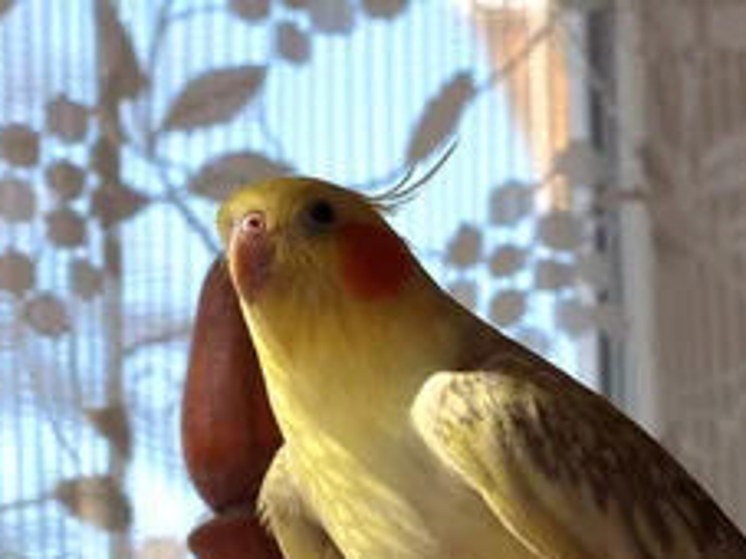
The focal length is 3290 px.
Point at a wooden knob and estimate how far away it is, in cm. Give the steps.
Position in the image: (225, 402)
Opposite edges: (218, 261), (231, 508)
Apparent span = sqrt((231 - 218)^2 + (508 - 261)^2) = 247 px
True span ≈ 5.3 cm
Distance from the camera = focal length * true span / apparent span = 3290 * 5.3 / 247 = 70.6 cm
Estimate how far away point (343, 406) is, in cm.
66.6
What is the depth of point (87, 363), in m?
0.89
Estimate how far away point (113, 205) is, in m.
0.90
